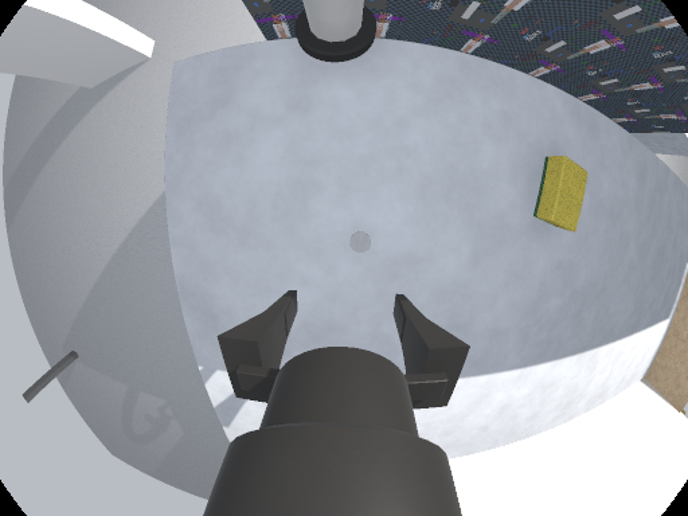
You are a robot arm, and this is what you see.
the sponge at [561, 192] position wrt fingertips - right by 26 cm, then up by 9 cm, then forward by 8 cm
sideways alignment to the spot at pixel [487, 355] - right by 22 cm
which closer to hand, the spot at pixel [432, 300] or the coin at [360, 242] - the coin at [360, 242]
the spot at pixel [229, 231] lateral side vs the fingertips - left
